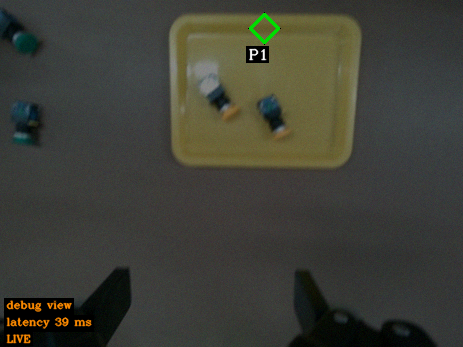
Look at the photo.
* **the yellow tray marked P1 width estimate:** 33.9 cm
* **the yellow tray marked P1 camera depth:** 50.1 cm
